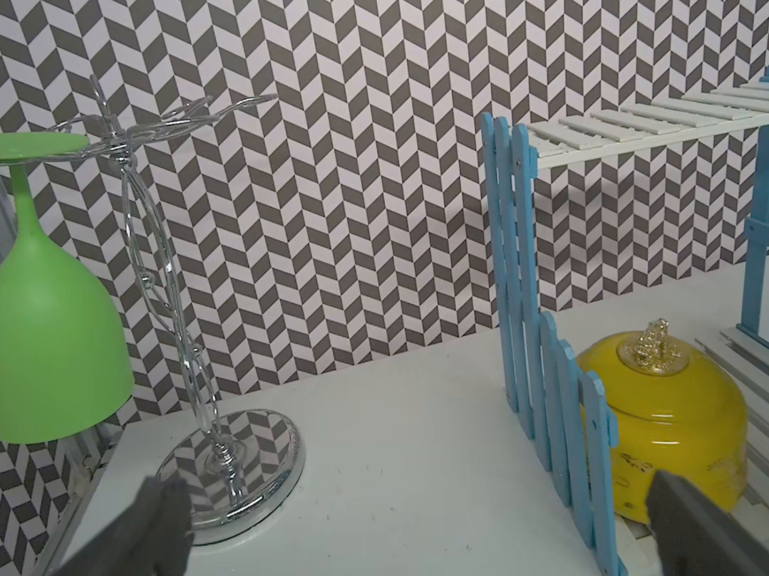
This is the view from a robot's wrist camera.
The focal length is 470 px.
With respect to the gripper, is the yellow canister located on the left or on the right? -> Right
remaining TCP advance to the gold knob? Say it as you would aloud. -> Two hundred nineteen millimetres
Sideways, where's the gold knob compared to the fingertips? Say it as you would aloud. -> One hundred ninety-two millimetres to the right
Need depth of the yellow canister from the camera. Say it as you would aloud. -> Three hundred forty-two millimetres
